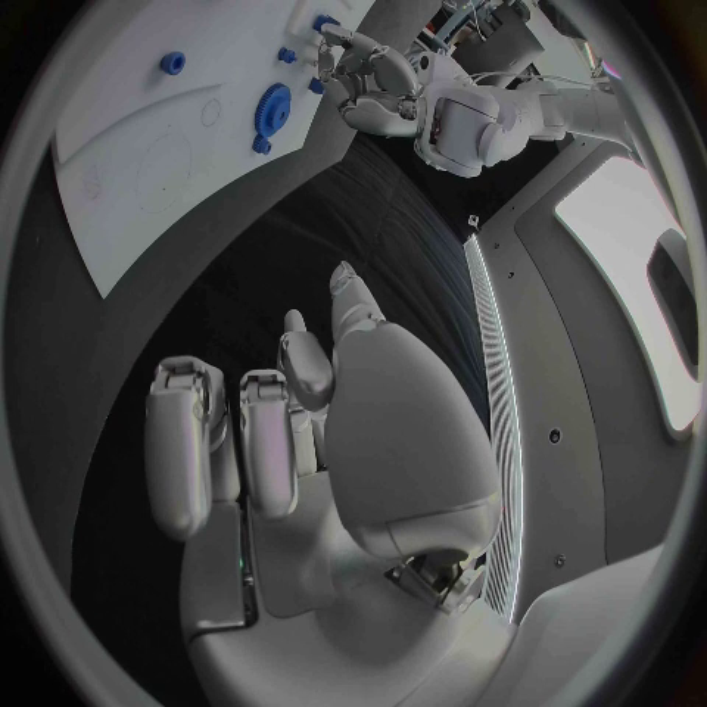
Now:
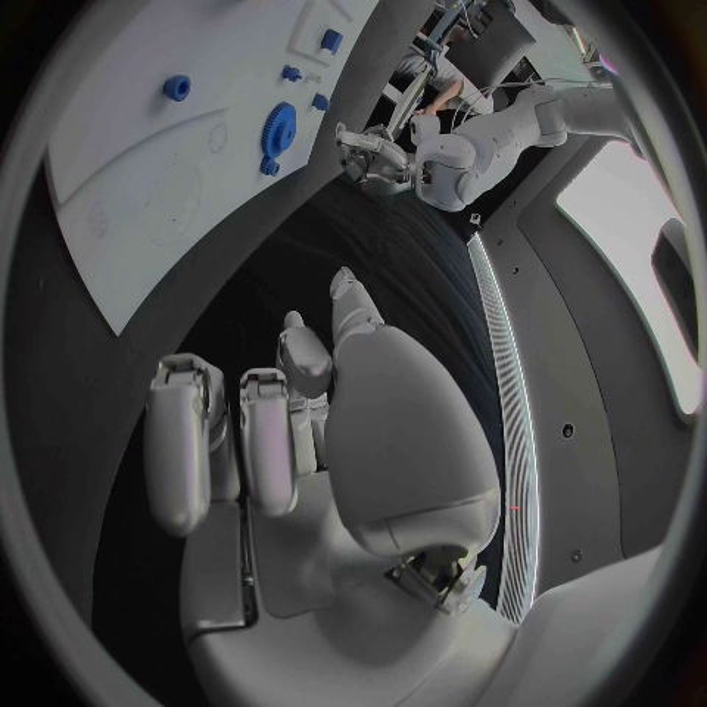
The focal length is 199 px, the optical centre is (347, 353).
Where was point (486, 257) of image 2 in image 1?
[482, 259]
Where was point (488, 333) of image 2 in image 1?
[480, 336]
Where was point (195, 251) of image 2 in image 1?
[184, 222]
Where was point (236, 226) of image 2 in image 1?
[227, 201]
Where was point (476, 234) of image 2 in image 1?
[473, 236]
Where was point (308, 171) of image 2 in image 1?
[303, 155]
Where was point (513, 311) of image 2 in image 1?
[506, 315]
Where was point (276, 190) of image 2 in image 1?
[269, 170]
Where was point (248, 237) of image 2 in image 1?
[239, 215]
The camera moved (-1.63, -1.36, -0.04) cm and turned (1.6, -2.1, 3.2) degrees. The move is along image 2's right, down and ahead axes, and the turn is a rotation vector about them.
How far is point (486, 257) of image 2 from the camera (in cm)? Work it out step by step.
Same point in image 1: (482, 259)
Lens distortion: too large to triangulate
Depth ≈ 205.3 cm
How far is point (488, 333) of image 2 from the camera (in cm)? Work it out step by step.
Same point in image 1: (480, 336)
Lens distortion: too large to triangulate
Depth ≈ 162.6 cm
